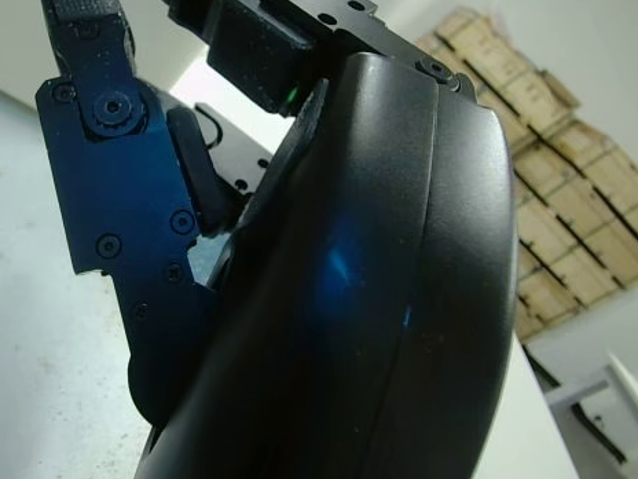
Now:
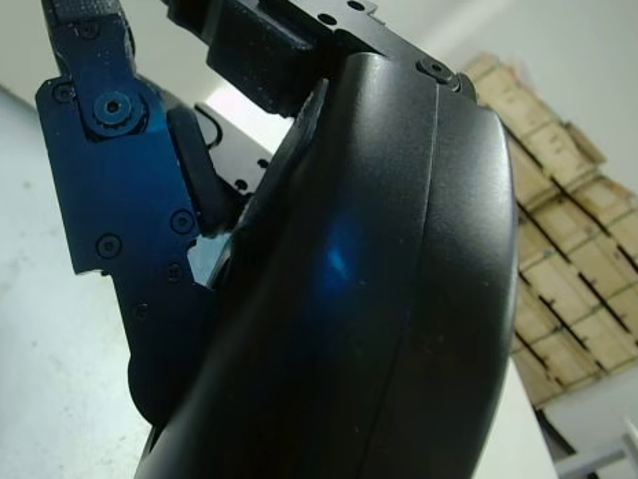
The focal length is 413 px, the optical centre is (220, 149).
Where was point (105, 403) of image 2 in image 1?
[102, 402]
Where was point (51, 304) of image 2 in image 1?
[33, 302]
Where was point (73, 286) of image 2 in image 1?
[58, 281]
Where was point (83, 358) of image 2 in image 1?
[74, 356]
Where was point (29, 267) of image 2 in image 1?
[5, 264]
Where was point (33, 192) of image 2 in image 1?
[3, 180]
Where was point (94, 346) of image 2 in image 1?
[85, 342]
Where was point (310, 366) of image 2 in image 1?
on the gripper
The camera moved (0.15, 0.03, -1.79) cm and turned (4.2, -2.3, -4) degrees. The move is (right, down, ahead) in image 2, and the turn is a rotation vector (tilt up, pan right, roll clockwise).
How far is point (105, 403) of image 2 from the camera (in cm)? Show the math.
In image 1: (102, 402)
Lens distortion: small
Without the rotation = (102, 402) rotated by (-4.2, 2.3, 4) degrees = (95, 433)
Disparity in y = 433 − 403 = 30 px
Pixels from centre = 433 − 149 = 284 px
Depth = (focal length × move down − pixels from centre × move ahead) ÷ disparity = (413 × 0.03 − 284 × (-1.79)) ÷ 30 = (12.39 − (-508.36)) ÷ 30 = 520.75 ÷ 30 = 17.4 cm
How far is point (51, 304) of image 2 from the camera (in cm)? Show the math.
In image 1: (33, 302)
Lens distortion: small
Without the rotation = (33, 302) rotated by (-4.2, 2.3, 4) degrees = (36, 321)
Disparity in y = 321 − 304 = 17 px
Pixels from centre = 321 − 149 = 172 px
Depth = (focal length × move down − pixels from centre × move ahead) ÷ disparity = (413 × 0.03 − 172 × (-1.79)) ÷ 17 = (12.39 − (-307.88)) ÷ 17 = 320.27 ÷ 17 = 18.8 cm
